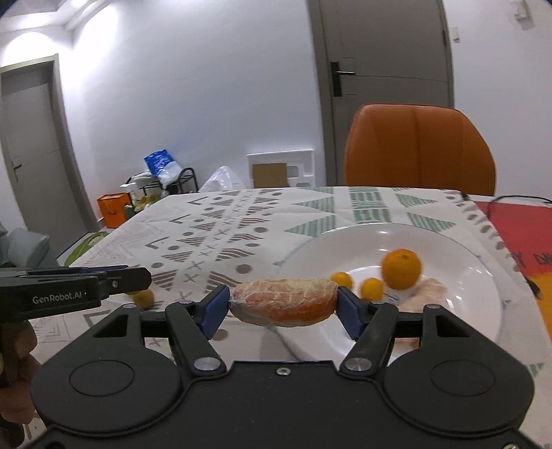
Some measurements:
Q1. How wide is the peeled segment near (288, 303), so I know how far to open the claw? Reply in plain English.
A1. The peeled segment near (288, 303) is roughly 2.4 cm across.

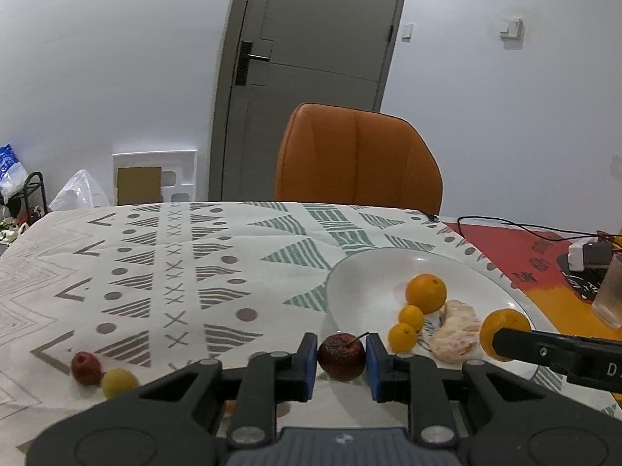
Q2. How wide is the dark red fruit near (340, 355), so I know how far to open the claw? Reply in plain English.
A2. The dark red fruit near (340, 355) is roughly 1.9 cm across.

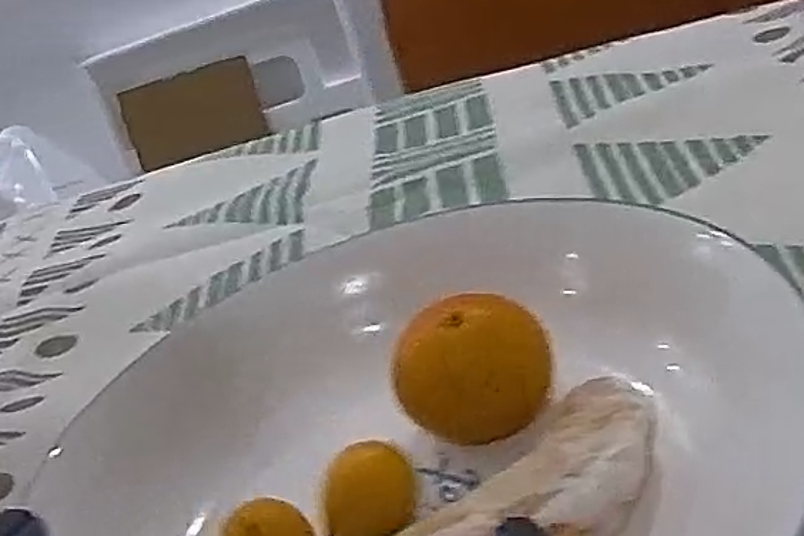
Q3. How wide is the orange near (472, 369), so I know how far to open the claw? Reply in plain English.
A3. The orange near (472, 369) is roughly 4.2 cm across.

